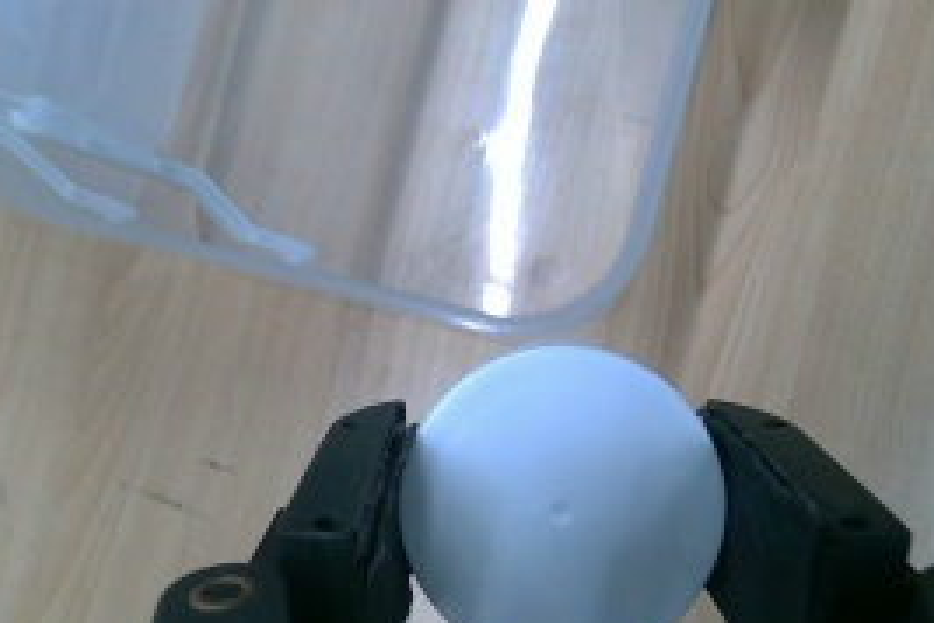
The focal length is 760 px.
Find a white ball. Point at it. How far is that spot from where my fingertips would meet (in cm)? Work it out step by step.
Where the fingertips would meet: at (540, 470), depth ≈ 11.4 cm
White ball: at (561, 505), depth ≈ 8.7 cm
Ahead = object depth - fingertip depth = 8.7 - 11.4 = -2.7 cm
Right of the fingertips ≈ 0.0 cm
Down from the fingertips ≈ 0.2 cm
Total distance = √(ahead² + right² + down²) = √((-2.7)² + 0.0² + 0.2²) = 2.7 cm
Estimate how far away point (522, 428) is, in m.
0.088
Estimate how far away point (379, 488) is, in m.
0.084
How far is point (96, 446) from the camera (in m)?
0.316
